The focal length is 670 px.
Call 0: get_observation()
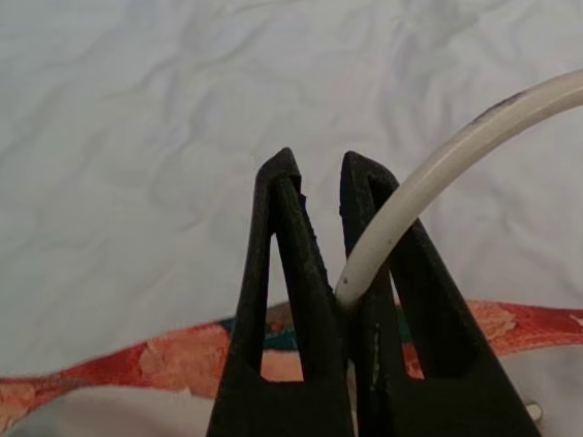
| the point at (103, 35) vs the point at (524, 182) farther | the point at (103, 35) |
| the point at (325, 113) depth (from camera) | 21.3 in |
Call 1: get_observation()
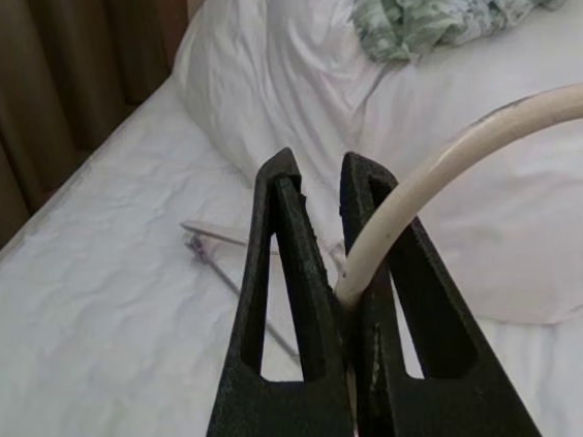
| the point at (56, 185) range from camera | 77.6 in |
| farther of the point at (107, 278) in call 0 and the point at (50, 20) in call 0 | the point at (50, 20) in call 0 |
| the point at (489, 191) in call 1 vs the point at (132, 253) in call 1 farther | the point at (132, 253) in call 1 |
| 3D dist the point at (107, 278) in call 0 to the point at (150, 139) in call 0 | 4.7 in |
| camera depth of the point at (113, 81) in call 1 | 82.6 in |
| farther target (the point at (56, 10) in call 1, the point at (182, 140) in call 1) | the point at (56, 10) in call 1 |
